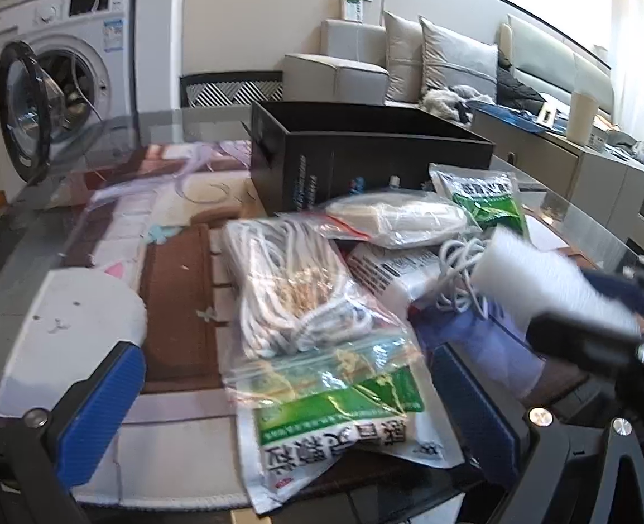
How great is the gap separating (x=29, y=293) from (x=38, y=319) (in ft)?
0.096

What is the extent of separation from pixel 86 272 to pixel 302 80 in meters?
1.319

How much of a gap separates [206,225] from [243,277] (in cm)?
9.9

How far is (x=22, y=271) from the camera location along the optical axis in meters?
0.167

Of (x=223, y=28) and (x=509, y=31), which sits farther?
(x=509, y=31)

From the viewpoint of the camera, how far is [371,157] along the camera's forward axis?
0.219 meters

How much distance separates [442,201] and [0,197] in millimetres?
1703

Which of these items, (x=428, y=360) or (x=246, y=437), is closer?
(x=246, y=437)

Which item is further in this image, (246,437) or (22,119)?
(22,119)

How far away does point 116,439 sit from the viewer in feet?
0.336

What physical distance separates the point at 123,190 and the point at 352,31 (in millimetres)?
1589

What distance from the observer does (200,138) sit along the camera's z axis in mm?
422

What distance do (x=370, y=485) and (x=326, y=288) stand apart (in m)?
0.086

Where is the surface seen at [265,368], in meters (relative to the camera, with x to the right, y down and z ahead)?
(-0.022, 0.042, 0.129)

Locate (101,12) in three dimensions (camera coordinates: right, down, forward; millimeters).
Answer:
(-698, -810, 713)

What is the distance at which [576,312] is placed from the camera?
106 mm

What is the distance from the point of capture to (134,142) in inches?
15.55

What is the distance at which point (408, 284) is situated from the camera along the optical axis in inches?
6.50

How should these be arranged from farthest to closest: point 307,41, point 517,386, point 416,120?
point 307,41, point 416,120, point 517,386

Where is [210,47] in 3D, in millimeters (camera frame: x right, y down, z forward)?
(-528, -1046, 1373)

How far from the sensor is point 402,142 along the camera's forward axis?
219 mm

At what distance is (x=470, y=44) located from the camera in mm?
1298

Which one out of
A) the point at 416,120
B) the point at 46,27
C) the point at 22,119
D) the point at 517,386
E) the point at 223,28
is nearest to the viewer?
the point at 517,386
